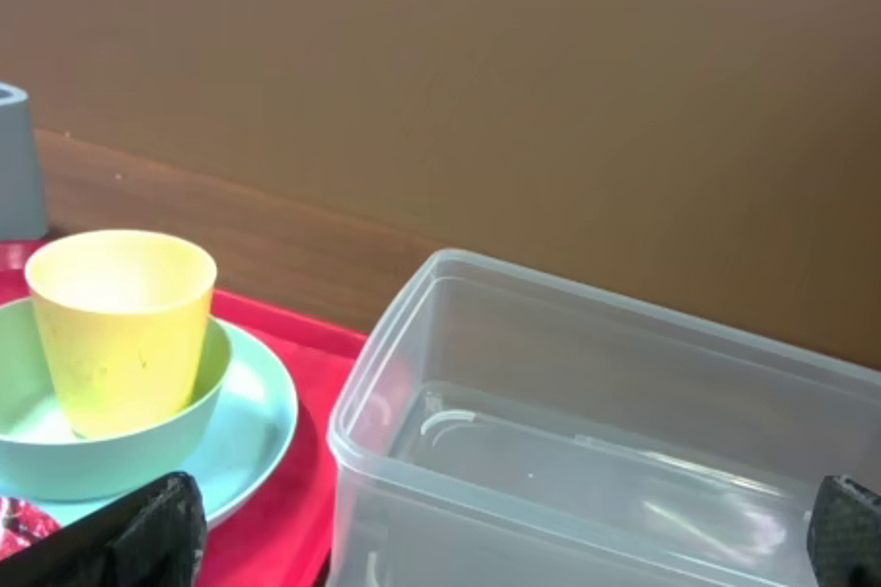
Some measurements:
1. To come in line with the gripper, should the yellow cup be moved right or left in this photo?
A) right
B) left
A
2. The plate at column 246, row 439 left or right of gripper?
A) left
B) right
A
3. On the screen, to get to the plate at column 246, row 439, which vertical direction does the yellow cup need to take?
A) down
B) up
A
